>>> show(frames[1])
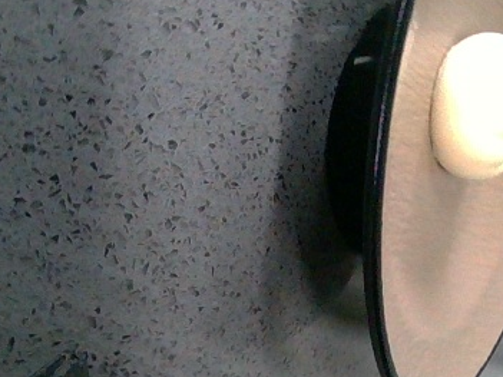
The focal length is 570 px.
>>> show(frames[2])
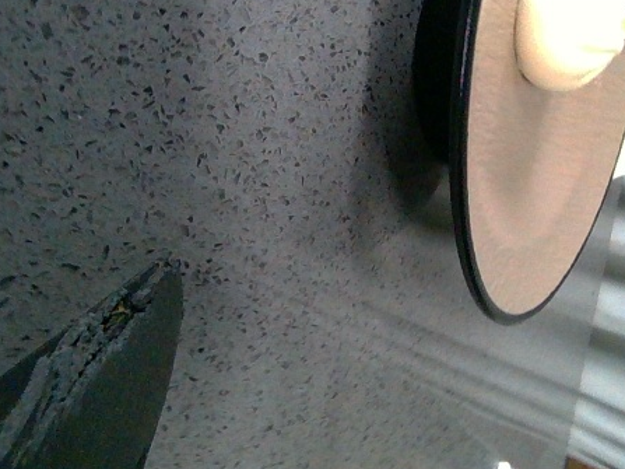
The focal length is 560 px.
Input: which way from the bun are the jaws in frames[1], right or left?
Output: Left.
